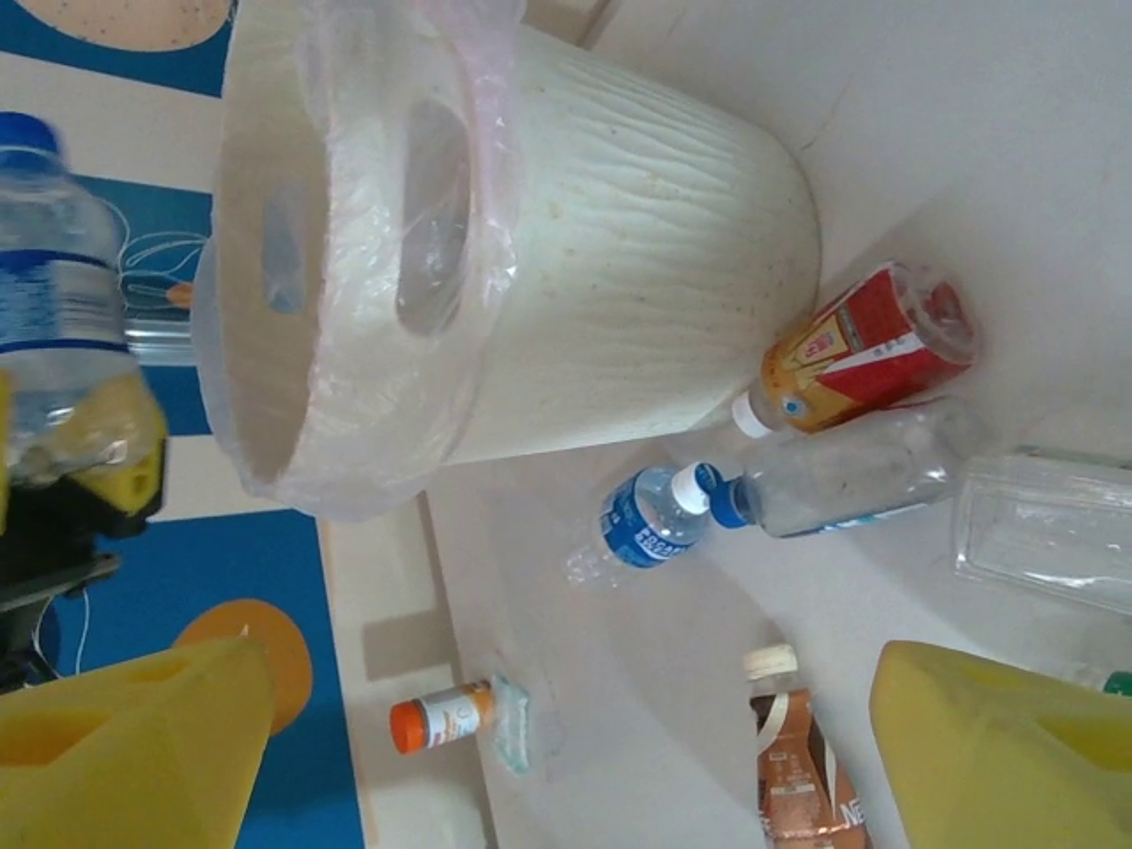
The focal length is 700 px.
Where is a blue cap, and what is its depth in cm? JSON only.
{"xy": [733, 508], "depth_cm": 42.7}
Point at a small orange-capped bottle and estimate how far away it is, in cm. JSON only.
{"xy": [430, 720], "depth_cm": 72.9}
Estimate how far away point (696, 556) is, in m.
0.513
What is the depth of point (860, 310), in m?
0.336
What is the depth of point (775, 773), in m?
0.399
